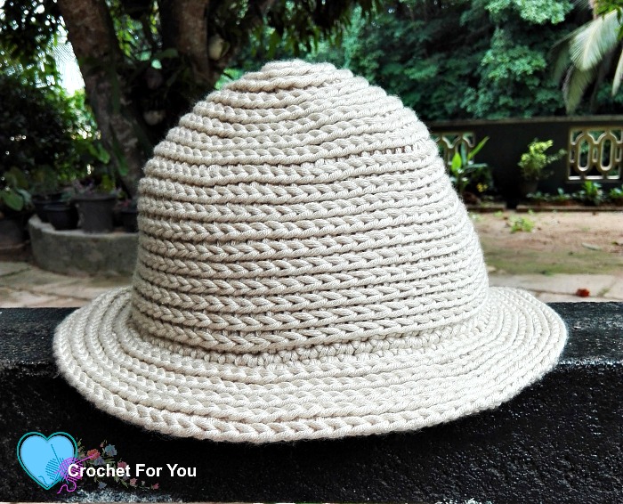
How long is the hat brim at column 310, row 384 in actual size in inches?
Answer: 10.6 inches
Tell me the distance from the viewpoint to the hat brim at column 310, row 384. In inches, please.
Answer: 19.5 inches
